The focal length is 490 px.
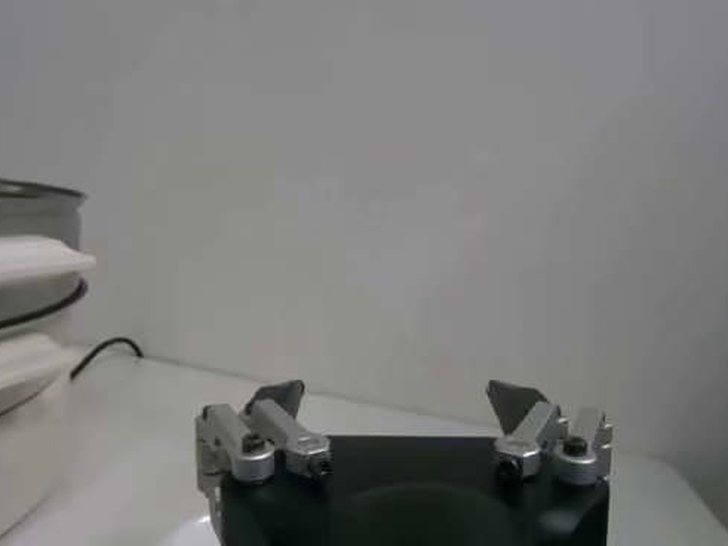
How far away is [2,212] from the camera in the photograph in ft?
0.88

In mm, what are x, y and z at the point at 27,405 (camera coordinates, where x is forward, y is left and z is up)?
(318, 217, -86)

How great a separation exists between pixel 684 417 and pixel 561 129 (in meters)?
0.36

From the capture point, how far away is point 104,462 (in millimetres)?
409

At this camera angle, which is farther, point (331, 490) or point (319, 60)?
point (319, 60)

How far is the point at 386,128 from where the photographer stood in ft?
1.83

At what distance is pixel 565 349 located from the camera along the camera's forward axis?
56.2cm

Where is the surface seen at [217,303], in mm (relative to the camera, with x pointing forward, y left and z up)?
(634, 188, -39)

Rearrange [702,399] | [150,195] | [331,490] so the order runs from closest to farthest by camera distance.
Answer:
1. [331,490]
2. [702,399]
3. [150,195]

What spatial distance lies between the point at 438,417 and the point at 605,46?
0.45 meters

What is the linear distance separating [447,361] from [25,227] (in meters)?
0.44

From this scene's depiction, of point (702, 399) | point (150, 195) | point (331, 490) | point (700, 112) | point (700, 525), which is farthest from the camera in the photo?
point (150, 195)

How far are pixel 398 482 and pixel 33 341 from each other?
25.7cm

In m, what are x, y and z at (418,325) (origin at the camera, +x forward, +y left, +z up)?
(0.589, -0.066, -0.063)

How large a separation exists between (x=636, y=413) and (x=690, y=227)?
0.22 m

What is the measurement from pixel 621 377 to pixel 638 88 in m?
0.32

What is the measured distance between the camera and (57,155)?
646 mm

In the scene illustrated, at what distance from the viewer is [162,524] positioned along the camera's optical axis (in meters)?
0.34

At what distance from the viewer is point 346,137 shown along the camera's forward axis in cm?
56.8

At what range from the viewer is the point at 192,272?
2.082ft

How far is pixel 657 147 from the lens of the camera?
0.51 metres

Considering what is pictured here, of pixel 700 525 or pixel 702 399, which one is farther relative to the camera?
pixel 702 399

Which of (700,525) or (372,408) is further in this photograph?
(372,408)
